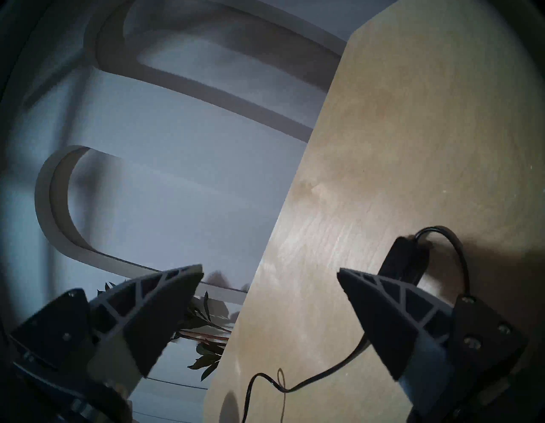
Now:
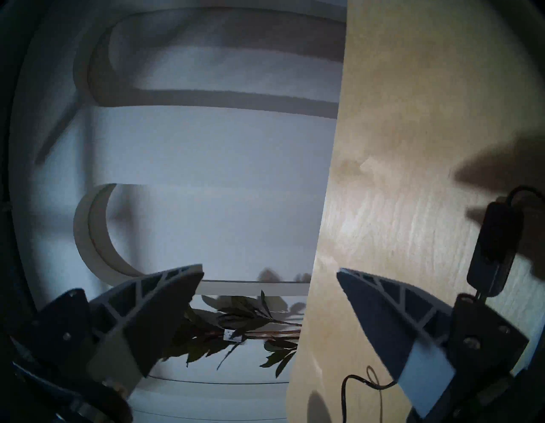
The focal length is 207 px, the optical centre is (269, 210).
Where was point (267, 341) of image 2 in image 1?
[200, 344]
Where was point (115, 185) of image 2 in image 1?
[88, 149]
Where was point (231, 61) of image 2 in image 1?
[236, 65]
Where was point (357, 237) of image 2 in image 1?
[295, 249]
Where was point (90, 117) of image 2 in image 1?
[86, 77]
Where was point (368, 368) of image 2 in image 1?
[279, 370]
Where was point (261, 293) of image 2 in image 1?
[206, 294]
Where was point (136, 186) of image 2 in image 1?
[108, 156]
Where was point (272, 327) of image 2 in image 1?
[208, 330]
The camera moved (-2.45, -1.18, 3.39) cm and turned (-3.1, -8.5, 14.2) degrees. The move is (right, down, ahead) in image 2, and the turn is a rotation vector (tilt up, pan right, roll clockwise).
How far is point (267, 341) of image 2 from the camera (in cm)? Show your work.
Match in image 1: (200, 344)
Lens distortion: too large to triangulate
Depth ≈ 149.2 cm
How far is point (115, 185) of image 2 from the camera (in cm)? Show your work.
Match in image 1: (88, 149)
Lens distortion: too large to triangulate
Depth ≈ 146.1 cm
